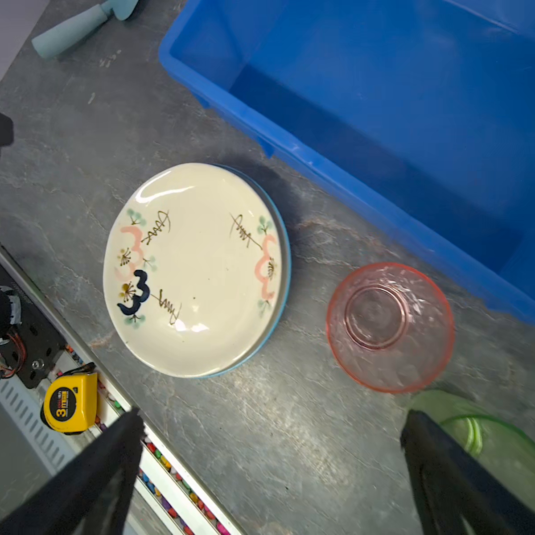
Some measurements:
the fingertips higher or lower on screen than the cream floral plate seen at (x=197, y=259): lower
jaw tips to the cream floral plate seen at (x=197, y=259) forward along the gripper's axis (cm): 22
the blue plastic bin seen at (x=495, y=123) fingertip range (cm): 33
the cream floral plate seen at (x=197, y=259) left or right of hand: left
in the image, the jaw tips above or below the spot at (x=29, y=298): below
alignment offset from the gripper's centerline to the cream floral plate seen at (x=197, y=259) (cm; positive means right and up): (-8, -6)
